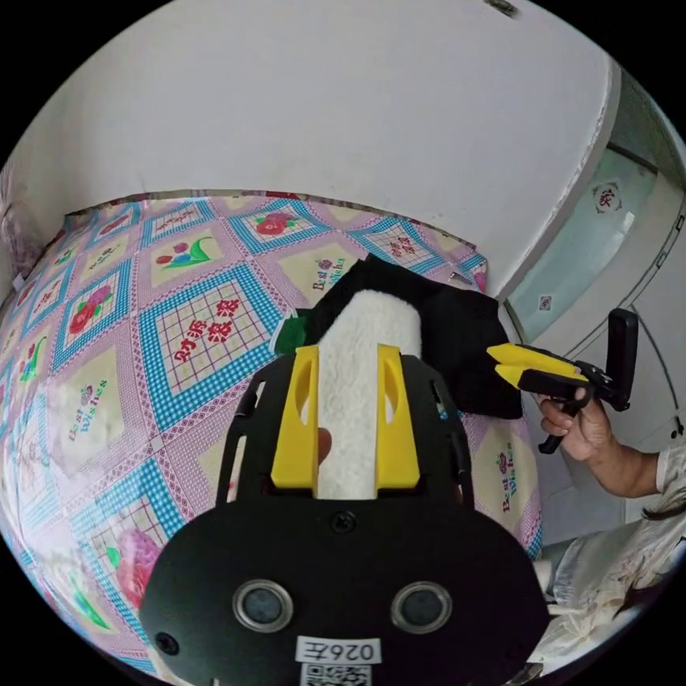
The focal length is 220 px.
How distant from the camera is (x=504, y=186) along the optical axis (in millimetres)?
413

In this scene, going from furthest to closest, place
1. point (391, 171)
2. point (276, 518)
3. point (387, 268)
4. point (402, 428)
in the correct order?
1. point (391, 171)
2. point (387, 268)
3. point (402, 428)
4. point (276, 518)

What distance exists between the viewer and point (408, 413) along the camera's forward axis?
0.08 metres

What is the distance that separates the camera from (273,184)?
0.50 metres

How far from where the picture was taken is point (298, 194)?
517 mm

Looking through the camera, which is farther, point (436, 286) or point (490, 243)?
point (490, 243)

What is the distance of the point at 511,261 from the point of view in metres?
0.59

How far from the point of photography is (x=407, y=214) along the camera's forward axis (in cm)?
54.1

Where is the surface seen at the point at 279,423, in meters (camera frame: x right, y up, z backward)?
(-0.024, -0.029, -0.077)

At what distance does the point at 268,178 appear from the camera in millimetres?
490

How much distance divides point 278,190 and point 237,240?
0.833 feet

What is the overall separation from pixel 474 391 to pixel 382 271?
205 mm

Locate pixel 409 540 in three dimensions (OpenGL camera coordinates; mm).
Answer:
(16, -48, -39)

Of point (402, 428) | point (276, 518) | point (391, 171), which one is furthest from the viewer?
point (391, 171)

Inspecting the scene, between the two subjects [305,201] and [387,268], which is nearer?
[387,268]

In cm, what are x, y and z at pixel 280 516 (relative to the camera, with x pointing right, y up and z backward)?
(-1.7, -4.4, -4.5)

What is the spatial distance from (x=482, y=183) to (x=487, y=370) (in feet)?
1.75

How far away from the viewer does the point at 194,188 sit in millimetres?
489

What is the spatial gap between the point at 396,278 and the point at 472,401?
20.0 centimetres

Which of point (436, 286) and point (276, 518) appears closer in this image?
point (276, 518)

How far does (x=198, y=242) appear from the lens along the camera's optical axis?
0.37 metres

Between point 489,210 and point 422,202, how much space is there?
201 mm

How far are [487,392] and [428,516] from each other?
0.24 m
